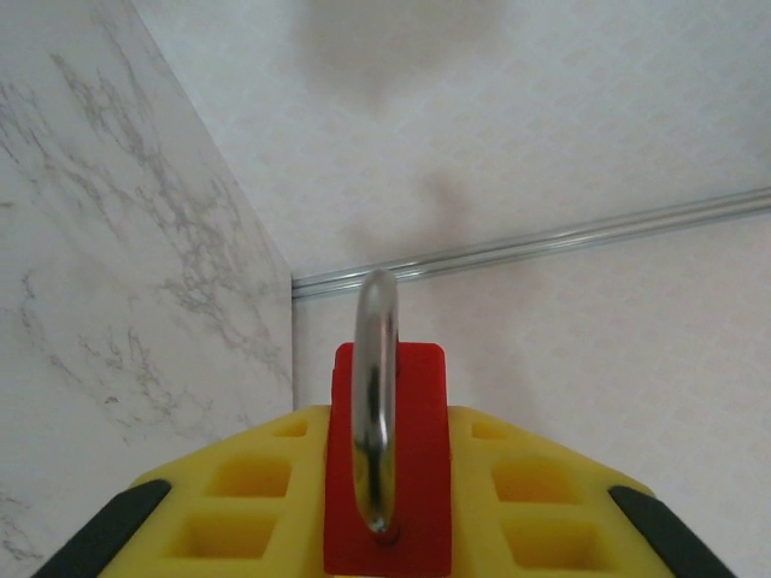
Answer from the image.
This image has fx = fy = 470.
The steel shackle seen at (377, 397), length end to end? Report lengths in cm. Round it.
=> Looks like 4 cm.
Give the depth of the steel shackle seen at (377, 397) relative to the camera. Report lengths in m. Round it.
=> It's roughly 0.06 m from the lens.
